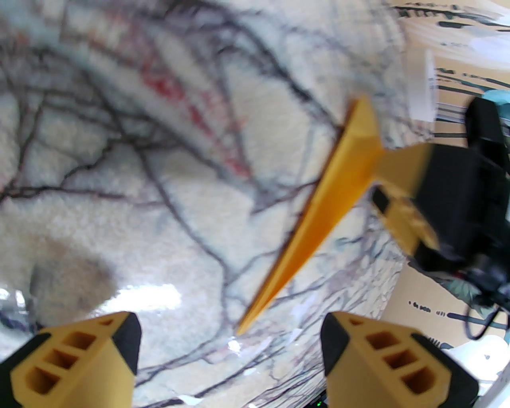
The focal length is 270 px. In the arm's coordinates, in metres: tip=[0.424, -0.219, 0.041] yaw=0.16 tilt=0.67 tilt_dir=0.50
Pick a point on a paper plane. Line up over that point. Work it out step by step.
Paper plane: at (319, 223)
Where the gripper would land: (174, 281)
Offset right in the picture ≈ 0.107 m
Offset up in the picture ≈ 0.005 m
Picture right, in the arm's axes = (cos(yaw), sin(yaw)) = (cos(0.16), sin(0.16)) = (0.987, 0.159)
Picture up, in the arm's axes = (-sin(yaw), cos(yaw)) = (-0.159, 0.987)
Move = offset right × picture right + offset up × picture up = 0.107 × (0.987, 0.159) + 0.005 × (-0.159, 0.987) = (0.105, 0.022) m
Target = tip + move = (0.424, -0.219) + (0.105, 0.022) = (0.529, -0.197) m
Length of the move = √(0.105² + 0.022²) = 0.107 m
Lined up before the move (within 0.02 m)? 0.107 ≥ 0.02, so no
